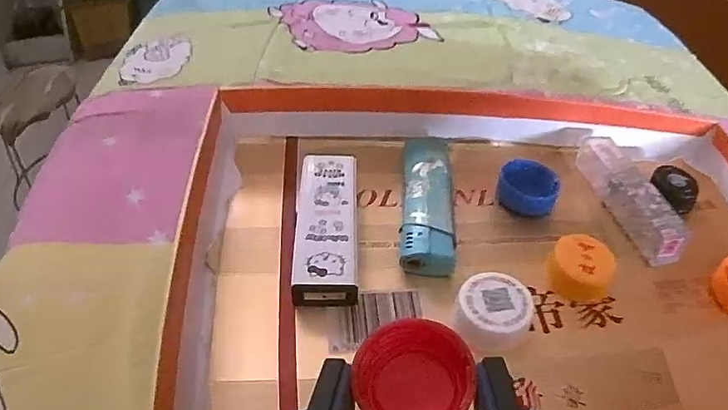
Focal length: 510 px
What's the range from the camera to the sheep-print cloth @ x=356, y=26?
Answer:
Looks like 36.7 centimetres.
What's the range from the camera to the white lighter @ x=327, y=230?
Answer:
Looks like 20.0 centimetres.
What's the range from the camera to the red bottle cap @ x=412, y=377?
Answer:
Looks like 12.2 centimetres.
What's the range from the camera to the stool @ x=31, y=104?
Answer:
Looks like 85.2 centimetres.
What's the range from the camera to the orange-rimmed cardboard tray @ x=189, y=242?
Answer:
Looks like 17.2 centimetres.
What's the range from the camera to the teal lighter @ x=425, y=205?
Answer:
Looks like 21.5 centimetres.
